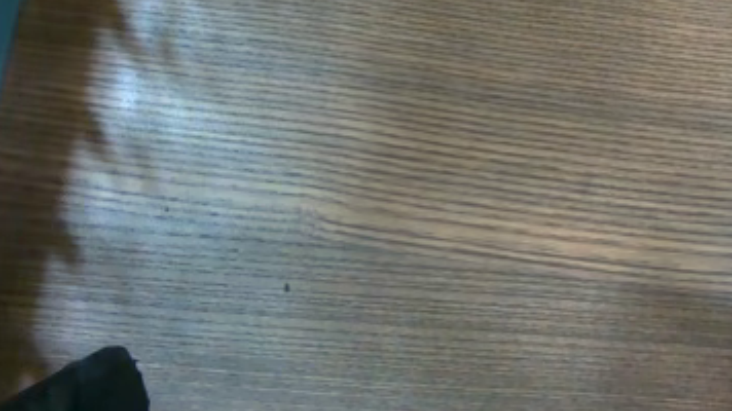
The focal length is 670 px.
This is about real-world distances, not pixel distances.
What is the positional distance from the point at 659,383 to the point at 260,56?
0.535 feet

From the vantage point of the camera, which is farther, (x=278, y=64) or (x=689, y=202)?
(x=278, y=64)

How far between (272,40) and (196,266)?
0.076 meters

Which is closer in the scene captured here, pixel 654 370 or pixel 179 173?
pixel 654 370

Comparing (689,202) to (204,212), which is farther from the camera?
(204,212)

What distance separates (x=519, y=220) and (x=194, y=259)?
102 mm

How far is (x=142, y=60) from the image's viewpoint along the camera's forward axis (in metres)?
0.229

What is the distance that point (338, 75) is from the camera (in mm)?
219

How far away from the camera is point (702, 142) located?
19.9 centimetres

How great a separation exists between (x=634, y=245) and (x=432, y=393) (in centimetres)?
7.7

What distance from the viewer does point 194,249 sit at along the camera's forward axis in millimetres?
223

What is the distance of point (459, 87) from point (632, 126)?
0.188 ft

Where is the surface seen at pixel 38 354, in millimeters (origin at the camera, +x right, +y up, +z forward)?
(-98, -45, 228)

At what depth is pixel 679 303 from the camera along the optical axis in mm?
198

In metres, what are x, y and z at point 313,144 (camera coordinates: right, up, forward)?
(-0.016, 0.020, 0.219)

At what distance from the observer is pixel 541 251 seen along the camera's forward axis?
0.673 feet

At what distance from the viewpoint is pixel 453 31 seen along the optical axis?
21.4 centimetres

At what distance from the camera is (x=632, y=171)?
0.663ft

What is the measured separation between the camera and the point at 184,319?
22.2cm

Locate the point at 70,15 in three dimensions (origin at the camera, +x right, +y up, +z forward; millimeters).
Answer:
(-96, 63, 234)

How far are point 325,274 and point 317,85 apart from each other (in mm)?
60
